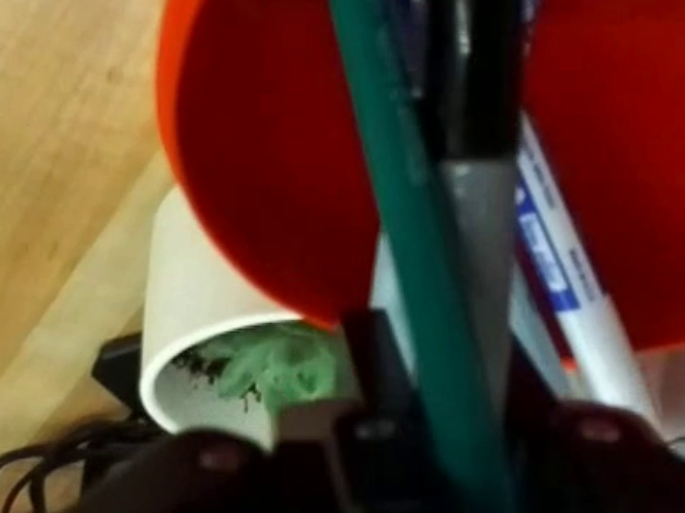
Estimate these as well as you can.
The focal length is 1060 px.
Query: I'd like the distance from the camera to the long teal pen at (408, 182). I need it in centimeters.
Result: 13.5 cm or so.
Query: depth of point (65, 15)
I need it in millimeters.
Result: Around 230 mm.
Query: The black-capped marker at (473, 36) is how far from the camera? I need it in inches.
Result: Estimated at 5.3 in.
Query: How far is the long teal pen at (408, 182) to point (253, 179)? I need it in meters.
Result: Approximately 0.047 m.
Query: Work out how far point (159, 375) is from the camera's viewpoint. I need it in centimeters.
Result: About 26.8 cm from the camera.
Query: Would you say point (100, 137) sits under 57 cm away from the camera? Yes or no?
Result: yes
